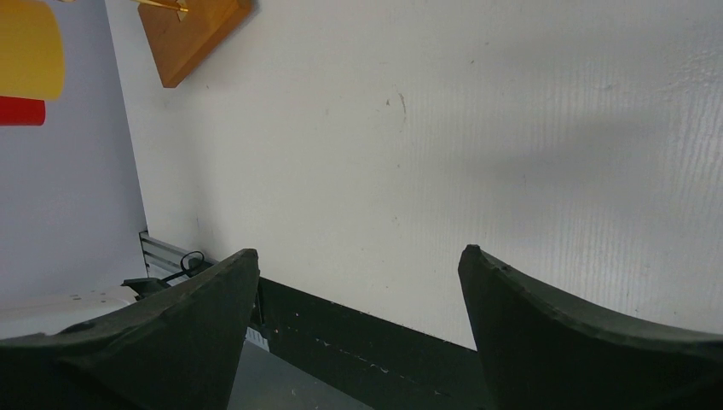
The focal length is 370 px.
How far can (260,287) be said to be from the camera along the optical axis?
1.810ft

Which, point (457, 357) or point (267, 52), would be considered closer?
point (457, 357)

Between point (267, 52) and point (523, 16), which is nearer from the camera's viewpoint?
point (523, 16)

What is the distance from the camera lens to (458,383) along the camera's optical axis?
1.216 ft

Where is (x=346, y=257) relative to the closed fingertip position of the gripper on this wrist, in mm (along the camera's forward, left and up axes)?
(278, 17, -39)

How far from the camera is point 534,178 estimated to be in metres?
0.286

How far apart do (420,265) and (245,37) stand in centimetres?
34.4

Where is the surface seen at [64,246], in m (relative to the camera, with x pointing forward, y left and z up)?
(0.687, 0.561, -0.071)

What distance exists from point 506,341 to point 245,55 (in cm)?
46.2

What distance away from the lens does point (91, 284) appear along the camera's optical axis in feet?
2.408

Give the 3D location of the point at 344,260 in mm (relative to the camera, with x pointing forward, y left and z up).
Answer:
(431, 21, -61)

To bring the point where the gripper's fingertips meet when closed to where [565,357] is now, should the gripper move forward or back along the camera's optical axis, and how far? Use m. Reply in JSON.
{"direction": "back", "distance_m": 0.076}

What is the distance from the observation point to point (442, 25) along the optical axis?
303mm

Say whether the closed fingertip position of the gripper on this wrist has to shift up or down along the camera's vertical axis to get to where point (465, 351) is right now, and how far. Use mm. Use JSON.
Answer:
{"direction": "down", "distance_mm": 122}

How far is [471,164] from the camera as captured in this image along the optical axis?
0.314 m

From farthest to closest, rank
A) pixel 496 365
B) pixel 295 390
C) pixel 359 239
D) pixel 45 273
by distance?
pixel 45 273 > pixel 295 390 > pixel 359 239 > pixel 496 365

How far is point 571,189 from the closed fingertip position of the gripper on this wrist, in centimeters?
20.2

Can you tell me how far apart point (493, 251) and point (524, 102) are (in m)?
0.125

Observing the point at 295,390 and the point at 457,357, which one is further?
the point at 295,390

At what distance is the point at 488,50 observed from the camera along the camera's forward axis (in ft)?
0.938

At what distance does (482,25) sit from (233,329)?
0.280 meters

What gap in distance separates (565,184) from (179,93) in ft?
1.814

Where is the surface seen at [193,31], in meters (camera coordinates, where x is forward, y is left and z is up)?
(0.464, 0.215, 0.225)

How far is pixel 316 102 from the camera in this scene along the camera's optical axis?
0.403 meters

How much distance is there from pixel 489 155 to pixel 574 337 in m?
0.251

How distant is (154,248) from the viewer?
757 mm

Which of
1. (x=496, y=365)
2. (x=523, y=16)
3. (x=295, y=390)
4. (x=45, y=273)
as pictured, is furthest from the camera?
(x=45, y=273)
